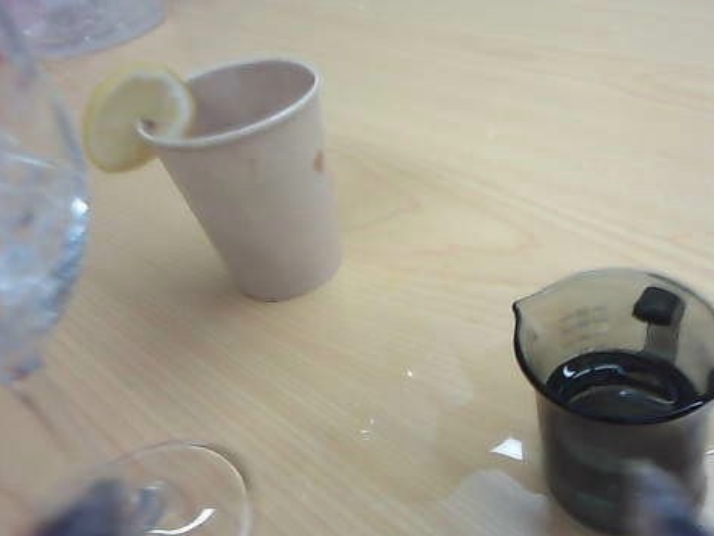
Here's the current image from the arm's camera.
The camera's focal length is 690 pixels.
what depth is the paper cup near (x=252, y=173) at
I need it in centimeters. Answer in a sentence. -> In camera coordinates, the paper cup near (x=252, y=173) has a depth of 27.5 cm.
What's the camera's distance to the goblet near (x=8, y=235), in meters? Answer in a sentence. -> Measured from the camera, the goblet near (x=8, y=235) is 0.145 m away.
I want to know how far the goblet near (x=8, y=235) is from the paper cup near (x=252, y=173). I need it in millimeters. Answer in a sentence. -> Measured in 3D, the distance from the goblet near (x=8, y=235) to the paper cup near (x=252, y=173) is 133 mm.
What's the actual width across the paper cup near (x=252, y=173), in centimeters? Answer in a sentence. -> The width across the paper cup near (x=252, y=173) works out to 6.3 cm.
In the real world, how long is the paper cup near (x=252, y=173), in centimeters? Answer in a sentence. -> A ruler laid along the paper cup near (x=252, y=173) would read about 10.8 cm.
